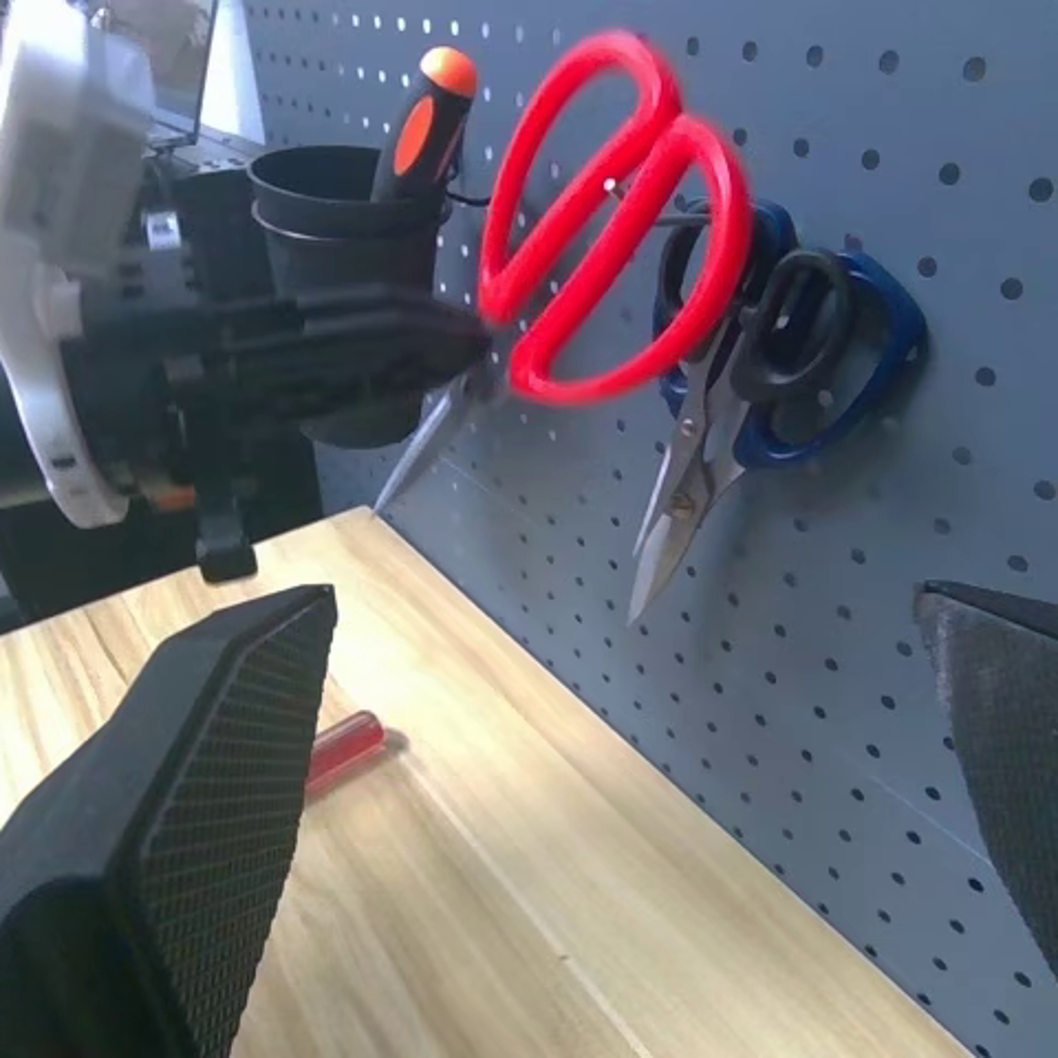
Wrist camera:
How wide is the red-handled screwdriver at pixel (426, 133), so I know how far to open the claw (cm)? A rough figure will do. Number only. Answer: 3
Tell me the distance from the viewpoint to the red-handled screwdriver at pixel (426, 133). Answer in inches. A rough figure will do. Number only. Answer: 14
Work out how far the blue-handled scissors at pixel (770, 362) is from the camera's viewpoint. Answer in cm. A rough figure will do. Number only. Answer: 26
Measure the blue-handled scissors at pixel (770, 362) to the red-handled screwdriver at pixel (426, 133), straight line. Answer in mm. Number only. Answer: 180
